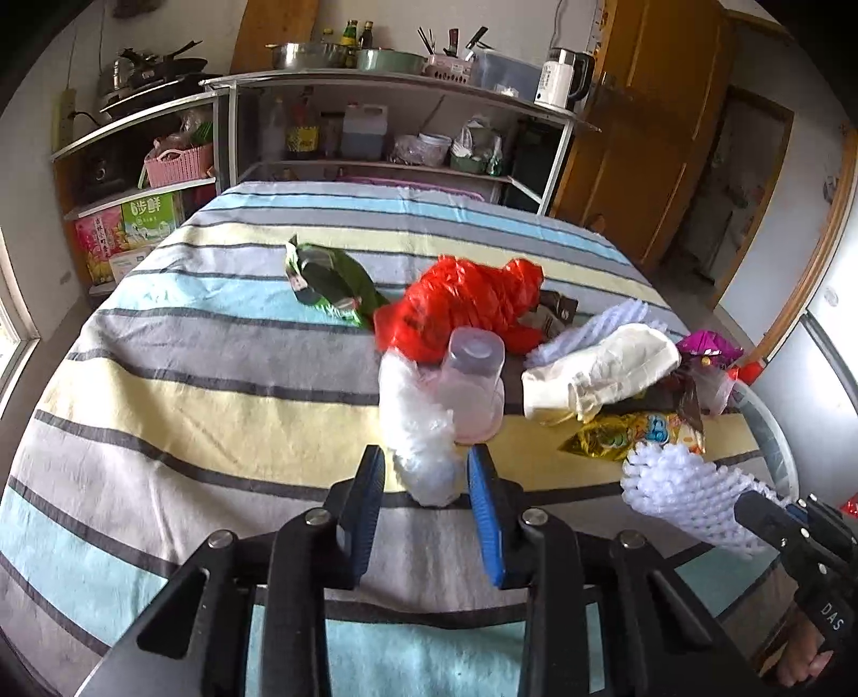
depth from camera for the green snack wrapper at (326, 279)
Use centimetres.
approximately 16.1 centimetres

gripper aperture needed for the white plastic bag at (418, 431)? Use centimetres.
approximately 2.9 centimetres

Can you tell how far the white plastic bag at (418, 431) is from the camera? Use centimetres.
approximately 12.4 centimetres

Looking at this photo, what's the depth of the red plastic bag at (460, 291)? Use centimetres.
approximately 15.5 centimetres

